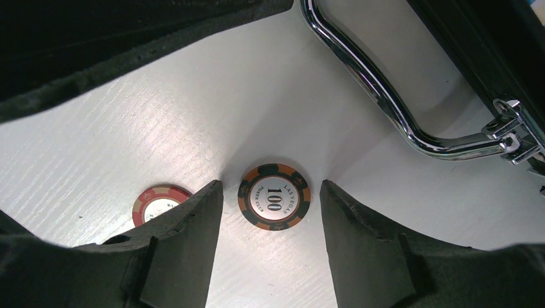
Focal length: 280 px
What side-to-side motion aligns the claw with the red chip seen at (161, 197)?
2.4 in left
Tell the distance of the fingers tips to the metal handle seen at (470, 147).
3.7 in
